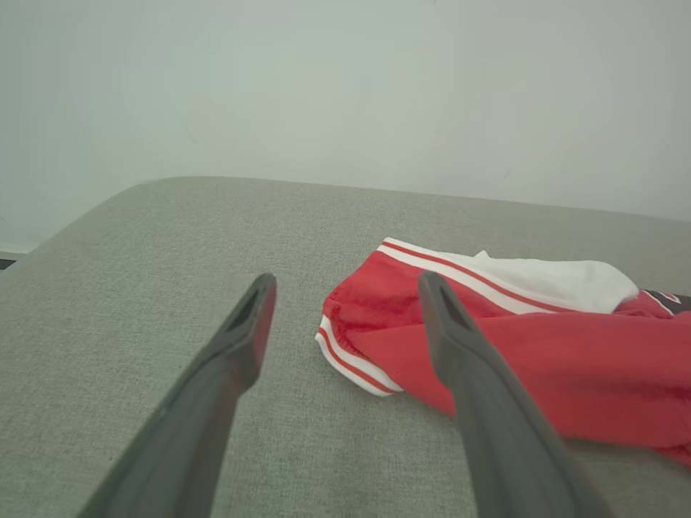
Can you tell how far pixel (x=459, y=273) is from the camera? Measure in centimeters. 22.5
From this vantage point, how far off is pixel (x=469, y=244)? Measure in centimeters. 34.7
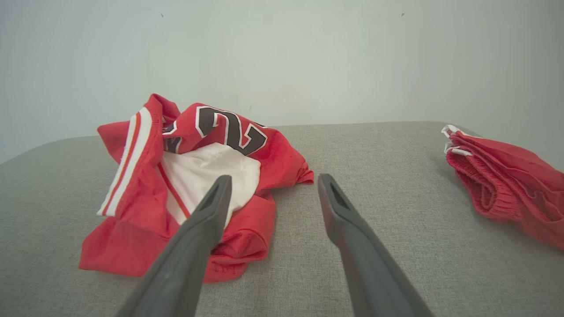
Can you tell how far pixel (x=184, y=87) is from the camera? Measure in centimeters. 60.9
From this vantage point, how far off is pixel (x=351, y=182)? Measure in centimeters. 27.7
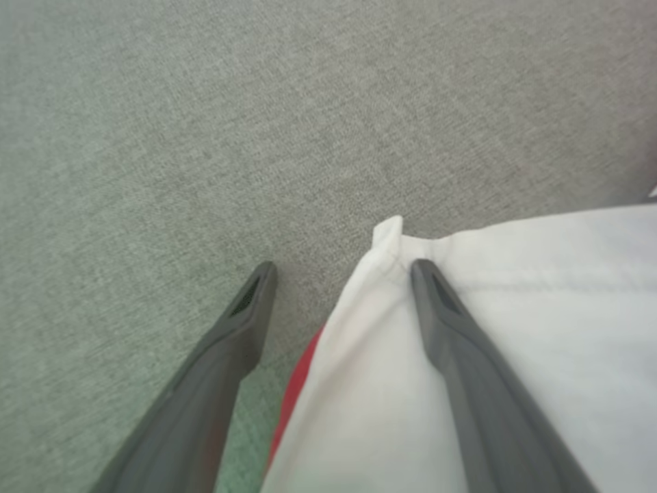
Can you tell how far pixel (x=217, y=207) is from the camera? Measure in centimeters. 11.1
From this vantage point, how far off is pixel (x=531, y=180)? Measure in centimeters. 10.6
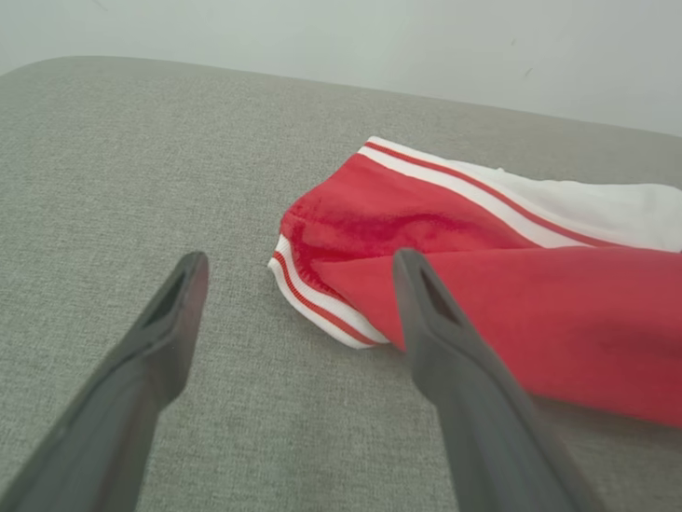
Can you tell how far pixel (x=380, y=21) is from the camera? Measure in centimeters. 58.5
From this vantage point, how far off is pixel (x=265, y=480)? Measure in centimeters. 15.7
